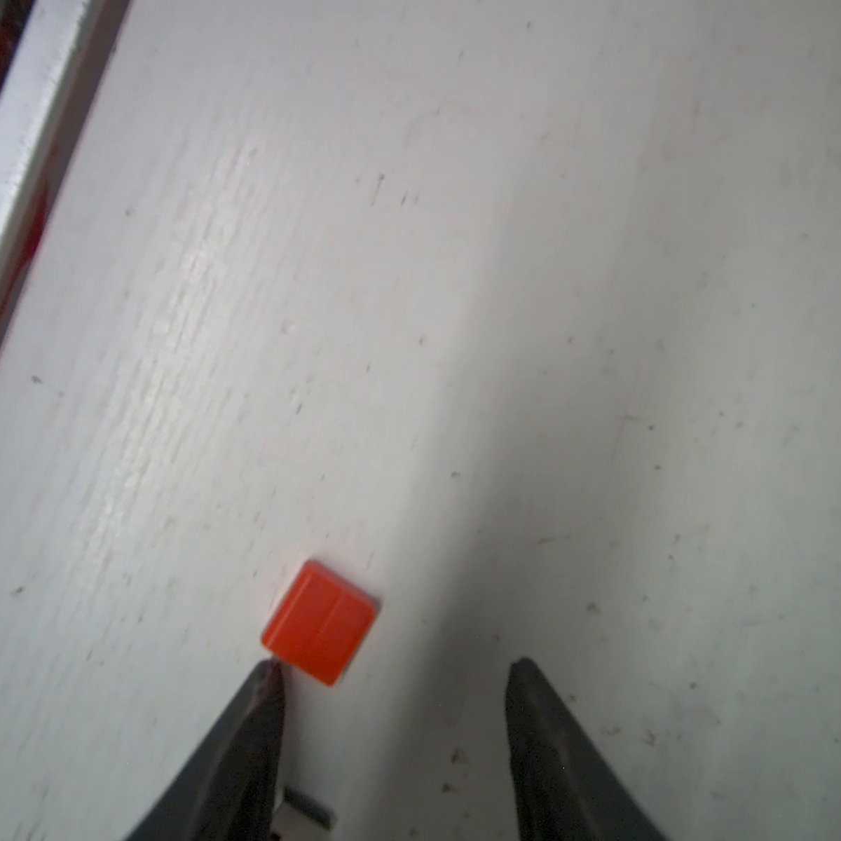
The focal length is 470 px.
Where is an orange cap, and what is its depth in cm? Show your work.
Position in the image: (319, 621)
Edge pixels: (281, 599), (358, 647)
Span in the image = sqrt((358 - 281)^2 + (647 - 599)^2) = 91 px
Physical span ≈ 1.8 cm
Depth = focal length * physical span / span in the image = 470 * 1.8 / 91 = 9.3 cm
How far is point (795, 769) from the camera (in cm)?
11.6
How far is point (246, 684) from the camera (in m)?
0.086
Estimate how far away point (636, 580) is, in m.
0.110
